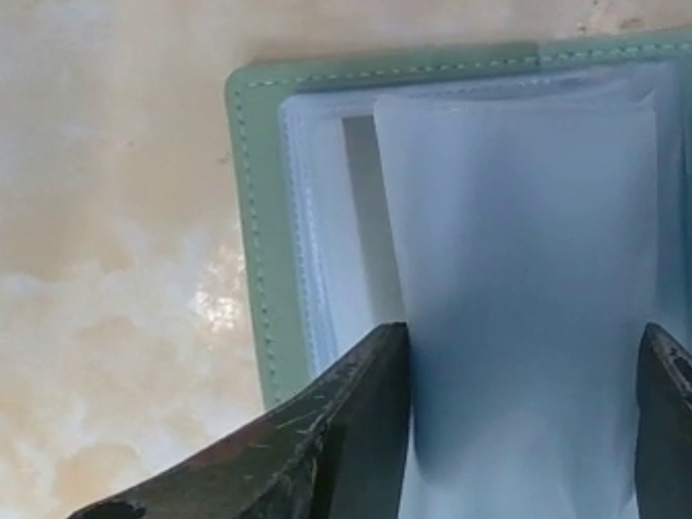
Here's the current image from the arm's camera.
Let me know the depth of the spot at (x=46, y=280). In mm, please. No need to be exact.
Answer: ~201 millimetres.
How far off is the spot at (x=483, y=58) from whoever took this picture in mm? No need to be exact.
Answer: ~154 millimetres.
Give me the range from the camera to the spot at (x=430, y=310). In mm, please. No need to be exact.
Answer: ~142 millimetres.
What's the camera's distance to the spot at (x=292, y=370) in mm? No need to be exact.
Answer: ~185 millimetres.
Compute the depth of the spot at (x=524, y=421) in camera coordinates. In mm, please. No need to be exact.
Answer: ~145 millimetres.
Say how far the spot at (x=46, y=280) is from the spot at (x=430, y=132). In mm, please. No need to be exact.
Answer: ~100 millimetres.
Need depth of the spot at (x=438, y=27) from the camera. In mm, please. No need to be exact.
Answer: ~157 millimetres.
